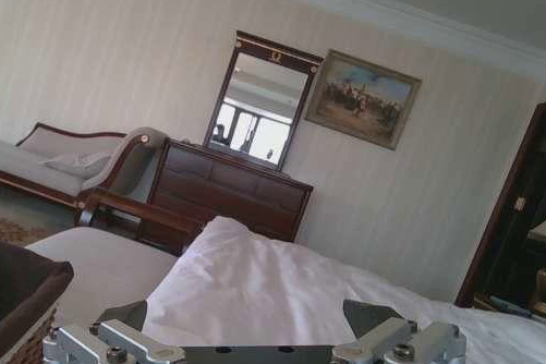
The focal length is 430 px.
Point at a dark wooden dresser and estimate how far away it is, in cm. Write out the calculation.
Pixel: (203, 183)
Edges: (157, 169), (300, 218)
Span in the image = sqrt((300 - 157)**2 + (218 - 169)**2) = 151 px
True span ~ 111.3 cm
Distance from the camera = focal length * true span / span in the image = 430 * 111.3 / 151 = 316.9 cm
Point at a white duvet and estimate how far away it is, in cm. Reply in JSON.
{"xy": [232, 270], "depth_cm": 99.0}
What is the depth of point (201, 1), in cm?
349.1
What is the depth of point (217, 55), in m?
3.530
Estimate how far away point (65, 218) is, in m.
3.295
